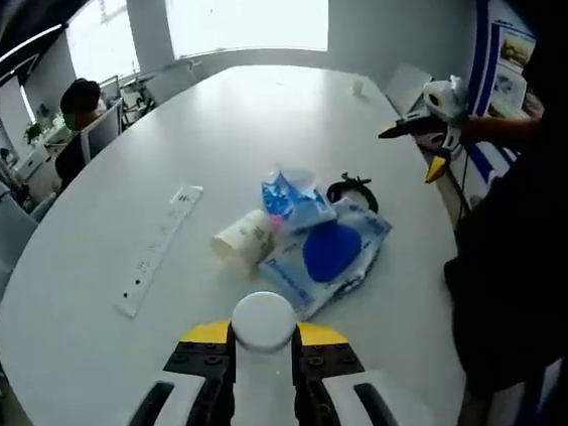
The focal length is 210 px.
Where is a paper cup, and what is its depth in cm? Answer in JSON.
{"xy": [247, 240], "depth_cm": 29.6}
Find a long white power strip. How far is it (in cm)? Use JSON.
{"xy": [148, 260], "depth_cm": 36.4}
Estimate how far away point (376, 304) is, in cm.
29.1
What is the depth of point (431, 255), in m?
0.33
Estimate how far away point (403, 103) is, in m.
0.86
